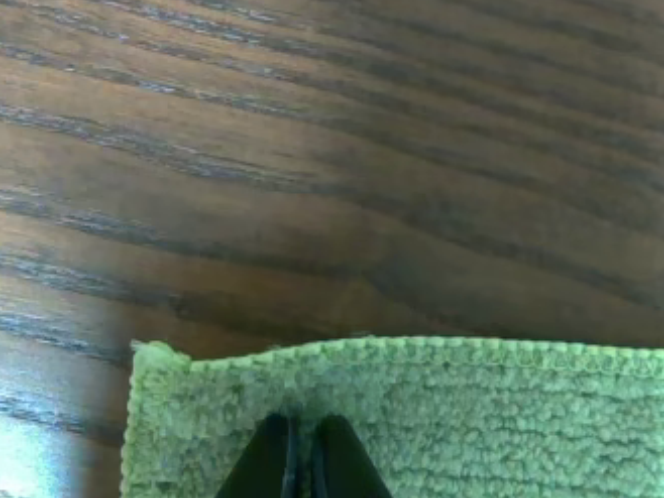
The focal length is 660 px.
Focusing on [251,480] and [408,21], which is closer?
[251,480]

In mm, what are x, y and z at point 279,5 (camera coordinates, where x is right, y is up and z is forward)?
(-8, 39, 102)

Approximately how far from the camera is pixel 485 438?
101 millimetres

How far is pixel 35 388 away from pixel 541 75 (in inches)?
3.67

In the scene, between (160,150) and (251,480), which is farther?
(160,150)

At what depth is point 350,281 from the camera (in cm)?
10.2

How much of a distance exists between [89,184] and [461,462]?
0.230 feet

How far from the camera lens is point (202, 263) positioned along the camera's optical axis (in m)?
0.100

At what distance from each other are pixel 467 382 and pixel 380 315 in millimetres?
16

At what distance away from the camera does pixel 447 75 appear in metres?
0.105

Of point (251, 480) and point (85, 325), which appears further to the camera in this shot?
point (85, 325)

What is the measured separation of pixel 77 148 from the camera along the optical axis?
97 mm

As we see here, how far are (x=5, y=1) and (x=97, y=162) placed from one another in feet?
0.095

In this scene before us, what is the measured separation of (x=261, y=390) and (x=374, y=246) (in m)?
0.028

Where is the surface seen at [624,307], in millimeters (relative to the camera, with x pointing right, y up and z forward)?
(47, -9, 108)

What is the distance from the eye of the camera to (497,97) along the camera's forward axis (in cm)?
10.6

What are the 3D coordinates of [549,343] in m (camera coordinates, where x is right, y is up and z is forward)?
(0.033, -0.014, 0.103)

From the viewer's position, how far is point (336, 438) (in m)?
0.084

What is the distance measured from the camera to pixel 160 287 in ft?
0.323

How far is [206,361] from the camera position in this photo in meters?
0.097

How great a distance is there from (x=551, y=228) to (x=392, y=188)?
2.7 centimetres
